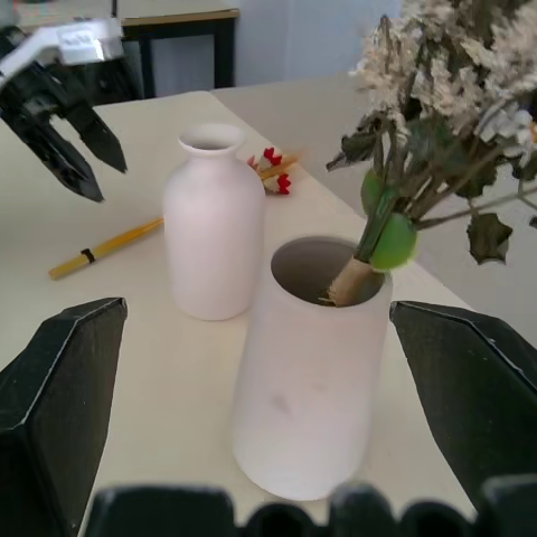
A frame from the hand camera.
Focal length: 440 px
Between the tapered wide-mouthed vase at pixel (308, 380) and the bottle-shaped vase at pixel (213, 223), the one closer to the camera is the tapered wide-mouthed vase.
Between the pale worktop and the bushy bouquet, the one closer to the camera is the bushy bouquet.
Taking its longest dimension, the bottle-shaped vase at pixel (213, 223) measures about 15cm.
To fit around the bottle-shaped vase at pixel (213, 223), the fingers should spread 7cm.
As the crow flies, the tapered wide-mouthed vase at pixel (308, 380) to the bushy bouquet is 13cm.
